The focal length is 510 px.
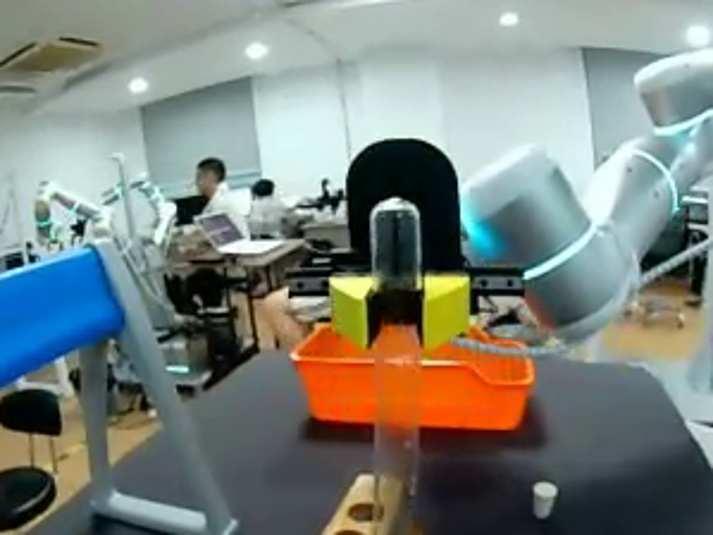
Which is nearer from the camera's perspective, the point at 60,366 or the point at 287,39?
the point at 60,366

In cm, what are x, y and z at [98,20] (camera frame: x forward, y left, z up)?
(314.1, 180.2, 197.4)

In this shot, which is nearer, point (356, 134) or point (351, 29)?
point (351, 29)

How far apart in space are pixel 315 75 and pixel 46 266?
5.686 m

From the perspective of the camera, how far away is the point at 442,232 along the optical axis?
0.979ft

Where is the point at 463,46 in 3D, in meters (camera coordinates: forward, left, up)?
(5.026, -1.181, 2.410)

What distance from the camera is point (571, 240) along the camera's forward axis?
40.5 cm

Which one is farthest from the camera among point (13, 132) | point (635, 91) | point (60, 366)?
point (635, 91)

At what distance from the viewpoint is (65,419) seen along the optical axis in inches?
94.69

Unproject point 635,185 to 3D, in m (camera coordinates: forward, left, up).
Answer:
(0.467, -0.288, 0.098)

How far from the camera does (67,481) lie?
5.776 feet

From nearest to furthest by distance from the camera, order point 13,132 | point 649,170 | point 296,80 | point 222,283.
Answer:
point 649,170 < point 222,283 < point 13,132 < point 296,80

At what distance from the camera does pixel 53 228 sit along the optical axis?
103.18 inches

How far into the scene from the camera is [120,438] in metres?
2.167

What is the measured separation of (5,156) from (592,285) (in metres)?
5.434

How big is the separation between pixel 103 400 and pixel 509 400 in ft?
1.428

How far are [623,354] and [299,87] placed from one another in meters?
4.404

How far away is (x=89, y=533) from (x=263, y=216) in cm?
433.8

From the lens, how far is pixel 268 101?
574.1cm

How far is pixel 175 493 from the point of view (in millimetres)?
463

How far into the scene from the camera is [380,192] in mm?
302

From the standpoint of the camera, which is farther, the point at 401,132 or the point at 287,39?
the point at 401,132

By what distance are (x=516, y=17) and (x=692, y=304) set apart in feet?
9.874
